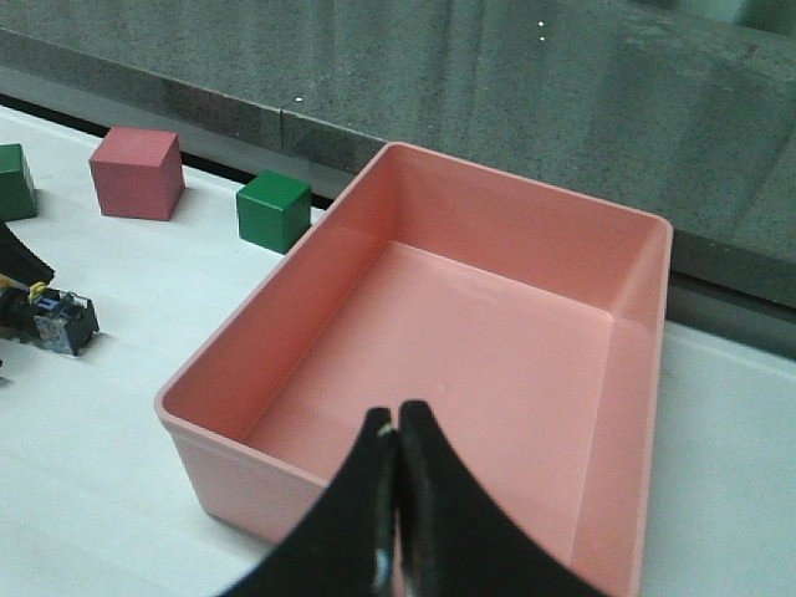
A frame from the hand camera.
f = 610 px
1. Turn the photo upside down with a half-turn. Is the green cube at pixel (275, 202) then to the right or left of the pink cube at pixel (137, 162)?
left
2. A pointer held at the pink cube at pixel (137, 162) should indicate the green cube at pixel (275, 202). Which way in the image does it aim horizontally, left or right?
right
